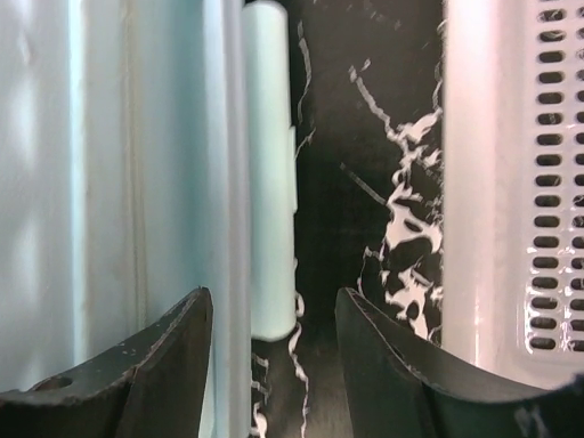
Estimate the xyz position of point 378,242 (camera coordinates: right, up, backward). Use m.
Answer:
(0.044, -0.012, -0.233)

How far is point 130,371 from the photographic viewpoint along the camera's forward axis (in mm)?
78

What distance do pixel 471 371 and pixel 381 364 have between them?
0.016 meters

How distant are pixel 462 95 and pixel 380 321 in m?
0.153

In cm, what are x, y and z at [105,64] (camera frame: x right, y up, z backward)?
(-4.8, 4.0, -11.5)

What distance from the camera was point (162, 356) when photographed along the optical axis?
3.42 inches

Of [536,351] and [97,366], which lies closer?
[97,366]

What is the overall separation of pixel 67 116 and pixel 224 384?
99mm

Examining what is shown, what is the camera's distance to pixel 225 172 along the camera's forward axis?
15.1 cm

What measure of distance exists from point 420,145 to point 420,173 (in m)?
0.014

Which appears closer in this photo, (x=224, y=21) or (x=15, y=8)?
(x=15, y=8)

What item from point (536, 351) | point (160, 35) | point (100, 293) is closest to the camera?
point (100, 293)

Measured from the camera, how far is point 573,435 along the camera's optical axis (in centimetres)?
3.4

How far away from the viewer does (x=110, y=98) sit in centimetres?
11.6

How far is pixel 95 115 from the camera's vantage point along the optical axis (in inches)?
4.35

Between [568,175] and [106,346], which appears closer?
[106,346]

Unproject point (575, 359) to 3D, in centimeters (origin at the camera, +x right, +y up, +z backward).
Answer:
(13.0, -6.5, -20.5)

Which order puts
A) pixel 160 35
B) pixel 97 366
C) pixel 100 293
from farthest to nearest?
pixel 160 35 → pixel 100 293 → pixel 97 366

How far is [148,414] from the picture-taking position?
0.077 meters

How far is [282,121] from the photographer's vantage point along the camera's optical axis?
0.217m

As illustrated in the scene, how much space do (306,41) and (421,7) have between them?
0.198 ft

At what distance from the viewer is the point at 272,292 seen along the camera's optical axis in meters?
0.210

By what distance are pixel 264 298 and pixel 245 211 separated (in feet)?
0.205
